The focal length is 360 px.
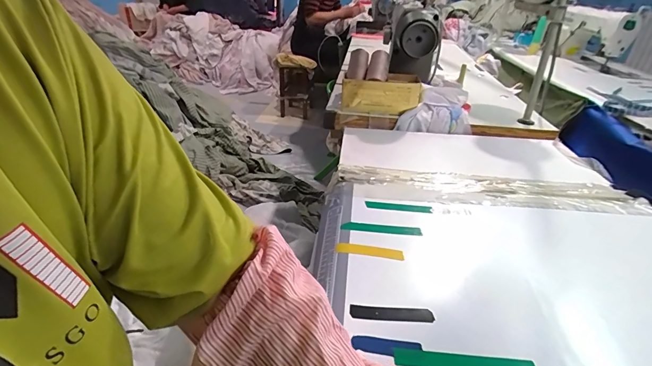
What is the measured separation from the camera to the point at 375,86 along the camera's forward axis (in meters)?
0.87

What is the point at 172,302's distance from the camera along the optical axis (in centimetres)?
25.7

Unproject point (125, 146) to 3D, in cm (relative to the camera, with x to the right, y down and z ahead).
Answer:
(-11.7, -2.1, 21.1)

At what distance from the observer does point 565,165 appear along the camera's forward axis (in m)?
0.73

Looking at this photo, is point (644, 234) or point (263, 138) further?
point (263, 138)

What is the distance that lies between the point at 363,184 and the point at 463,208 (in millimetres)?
161

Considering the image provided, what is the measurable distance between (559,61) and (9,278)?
92.19 inches

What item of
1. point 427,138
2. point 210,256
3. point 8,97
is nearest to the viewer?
point 8,97

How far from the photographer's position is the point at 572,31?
1807 mm

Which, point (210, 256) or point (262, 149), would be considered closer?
point (210, 256)

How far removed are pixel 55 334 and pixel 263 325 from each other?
0.393 feet

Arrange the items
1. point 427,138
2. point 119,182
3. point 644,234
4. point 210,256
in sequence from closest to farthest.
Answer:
point 119,182 < point 210,256 < point 644,234 < point 427,138

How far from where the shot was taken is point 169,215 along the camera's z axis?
0.23m

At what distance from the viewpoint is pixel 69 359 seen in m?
0.19

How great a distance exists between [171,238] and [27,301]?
0.08m

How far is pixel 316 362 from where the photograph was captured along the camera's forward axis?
0.802 ft

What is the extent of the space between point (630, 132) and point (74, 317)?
4.242 feet

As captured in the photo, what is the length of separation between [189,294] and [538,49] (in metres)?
2.16

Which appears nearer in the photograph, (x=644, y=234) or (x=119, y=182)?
(x=119, y=182)

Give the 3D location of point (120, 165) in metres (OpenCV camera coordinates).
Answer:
(-0.118, -0.010, 0.209)

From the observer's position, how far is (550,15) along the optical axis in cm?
79.3

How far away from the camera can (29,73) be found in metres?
0.17

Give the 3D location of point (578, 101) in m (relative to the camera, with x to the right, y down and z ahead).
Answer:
(0.834, -0.271, 1.199)
